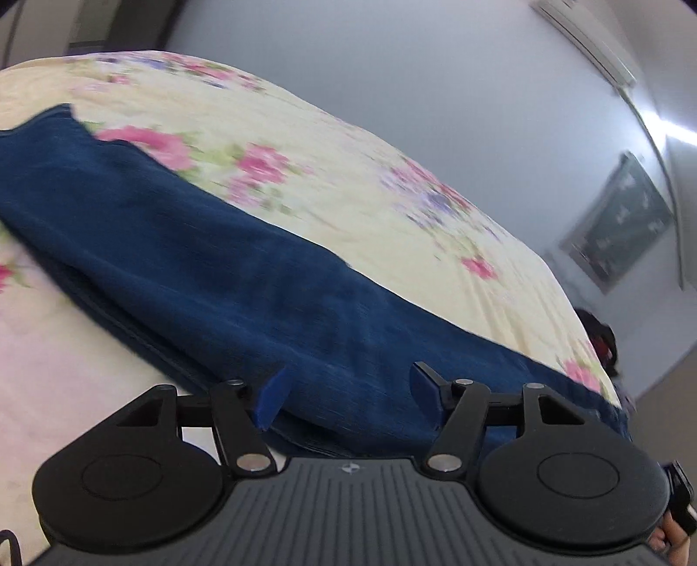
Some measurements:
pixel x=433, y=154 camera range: 7 ft
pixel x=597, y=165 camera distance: 6 ft
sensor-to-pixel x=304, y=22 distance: 5 ft
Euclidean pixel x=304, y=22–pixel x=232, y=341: 7 ft
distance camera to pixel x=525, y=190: 7 ft
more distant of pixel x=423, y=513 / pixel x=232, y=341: pixel x=232, y=341
